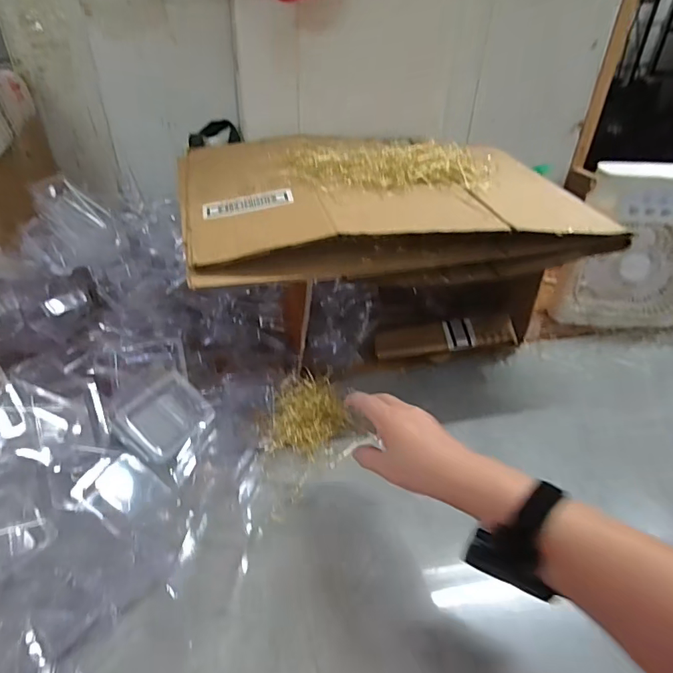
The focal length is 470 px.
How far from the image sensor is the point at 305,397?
0.573 m

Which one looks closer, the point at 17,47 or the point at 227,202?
the point at 227,202

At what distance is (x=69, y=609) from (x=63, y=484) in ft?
0.377

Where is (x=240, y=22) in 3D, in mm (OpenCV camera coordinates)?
(-152, -482, 736)

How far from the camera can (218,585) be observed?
16.45 inches

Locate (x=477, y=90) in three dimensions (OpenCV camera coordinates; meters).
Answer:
(0.274, -0.487, 1.002)

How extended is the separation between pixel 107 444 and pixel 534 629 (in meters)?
0.461

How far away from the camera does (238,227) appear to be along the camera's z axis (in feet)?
1.835

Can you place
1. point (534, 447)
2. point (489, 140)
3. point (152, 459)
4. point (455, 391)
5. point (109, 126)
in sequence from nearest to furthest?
point (152, 459), point (534, 447), point (455, 391), point (109, 126), point (489, 140)

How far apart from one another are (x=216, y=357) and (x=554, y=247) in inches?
18.10

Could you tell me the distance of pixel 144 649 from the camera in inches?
14.40

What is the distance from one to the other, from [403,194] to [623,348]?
0.479 metres

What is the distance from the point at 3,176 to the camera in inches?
24.74

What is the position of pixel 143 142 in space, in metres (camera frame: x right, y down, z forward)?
(-0.367, -0.362, 0.863)

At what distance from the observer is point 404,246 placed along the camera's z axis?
589 mm

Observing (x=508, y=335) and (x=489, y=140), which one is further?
(x=489, y=140)

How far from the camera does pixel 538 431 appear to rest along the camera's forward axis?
0.606m

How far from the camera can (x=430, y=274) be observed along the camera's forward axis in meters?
0.598

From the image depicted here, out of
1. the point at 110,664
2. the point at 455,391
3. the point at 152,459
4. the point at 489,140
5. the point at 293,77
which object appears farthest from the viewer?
the point at 489,140

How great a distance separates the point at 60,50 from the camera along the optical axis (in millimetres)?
761

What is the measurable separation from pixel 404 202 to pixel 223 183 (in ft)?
0.826
